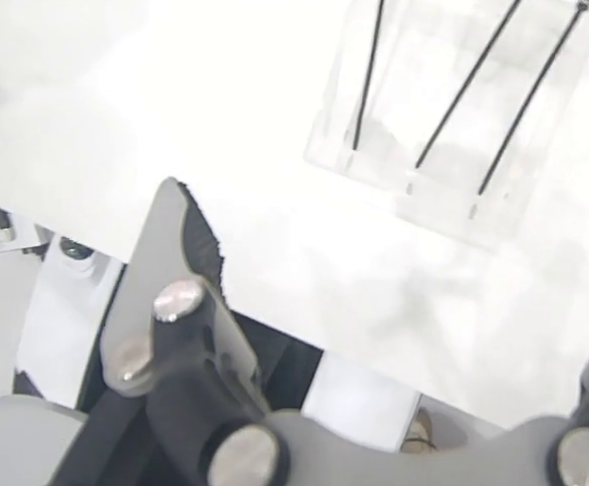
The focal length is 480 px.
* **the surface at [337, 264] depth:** 0.240 m.
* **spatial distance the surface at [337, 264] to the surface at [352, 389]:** 0.450 m.
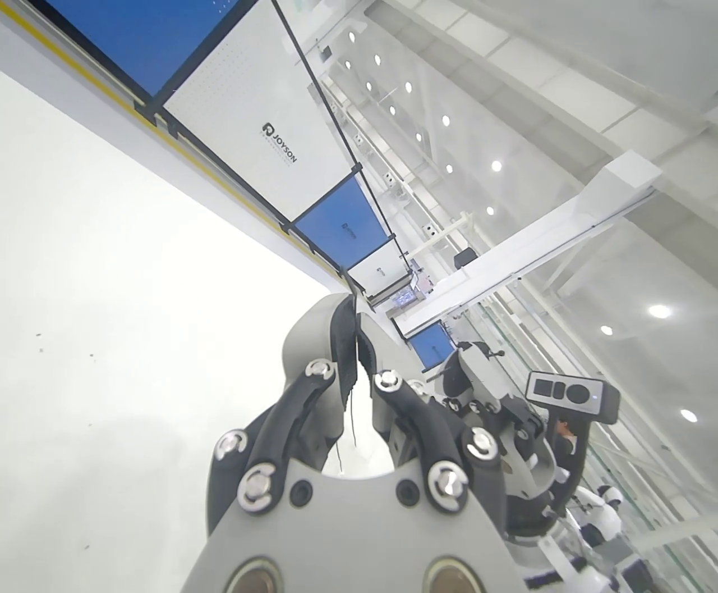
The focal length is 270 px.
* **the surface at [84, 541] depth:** 0.123 m.
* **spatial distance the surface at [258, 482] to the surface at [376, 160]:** 6.604 m.
